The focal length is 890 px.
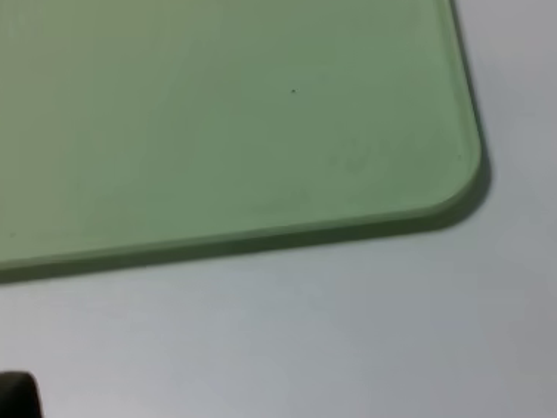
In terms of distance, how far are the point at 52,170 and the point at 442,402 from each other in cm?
21.1

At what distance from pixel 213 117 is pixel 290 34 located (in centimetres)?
6.1

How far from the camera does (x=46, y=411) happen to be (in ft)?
1.22

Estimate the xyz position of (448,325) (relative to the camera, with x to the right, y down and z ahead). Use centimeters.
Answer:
(7.1, 4.9, 37.0)

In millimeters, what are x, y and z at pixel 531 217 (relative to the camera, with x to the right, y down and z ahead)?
(112, 4, 391)

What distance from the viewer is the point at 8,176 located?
1.422ft

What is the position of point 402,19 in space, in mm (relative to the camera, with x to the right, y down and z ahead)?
(63, -96, 450)

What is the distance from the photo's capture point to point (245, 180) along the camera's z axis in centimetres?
41.4

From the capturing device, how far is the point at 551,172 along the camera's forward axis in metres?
0.40

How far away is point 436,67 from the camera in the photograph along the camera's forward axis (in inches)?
17.04

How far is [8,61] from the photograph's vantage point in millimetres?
470

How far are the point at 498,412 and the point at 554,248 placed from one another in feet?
0.26

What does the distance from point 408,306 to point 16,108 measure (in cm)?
21.8

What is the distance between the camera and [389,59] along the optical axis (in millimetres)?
438

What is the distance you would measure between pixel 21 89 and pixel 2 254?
0.09m

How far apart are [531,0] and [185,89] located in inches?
7.16

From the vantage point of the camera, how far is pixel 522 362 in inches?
14.11

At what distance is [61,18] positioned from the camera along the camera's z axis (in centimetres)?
48.0
